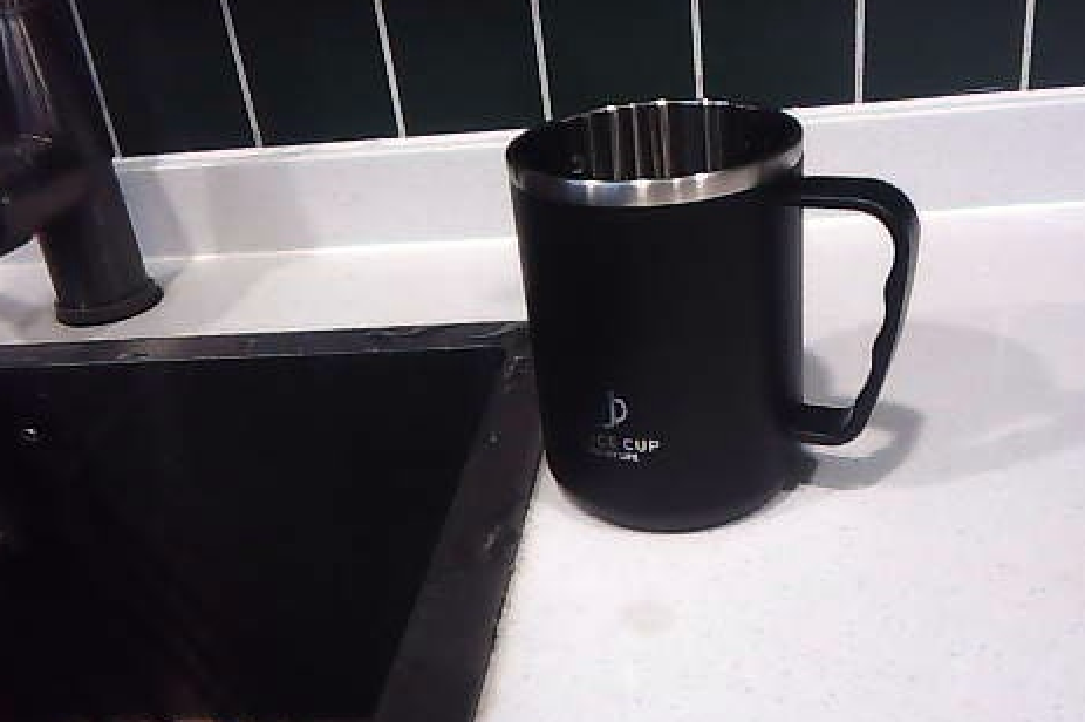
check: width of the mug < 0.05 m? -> No
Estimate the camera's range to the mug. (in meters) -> It's about 0.28 m away.
